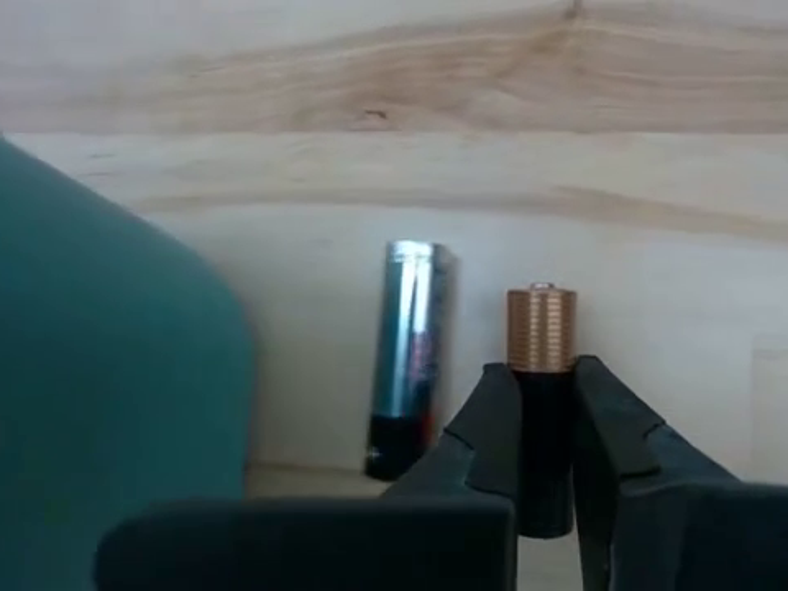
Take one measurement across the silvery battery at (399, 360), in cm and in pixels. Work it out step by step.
Actual size: about 1.3 cm
Edge pixels: (377, 358), (439, 364)
Apparent size = sqrt((439 - 377)^2 + (364 - 358)^2) = 62 px
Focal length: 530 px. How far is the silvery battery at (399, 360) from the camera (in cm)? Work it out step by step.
Distance from the camera = focal length * actual size / apparent size = 530 * 1.3 / 62 = 11.1 cm
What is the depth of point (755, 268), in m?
0.111
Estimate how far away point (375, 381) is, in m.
0.115
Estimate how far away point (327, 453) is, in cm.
11.8
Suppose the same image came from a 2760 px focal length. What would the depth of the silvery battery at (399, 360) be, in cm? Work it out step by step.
Distance from the camera = focal length * actual size / apparent size = 2760 * 1.3 / 62 = 57.9 cm
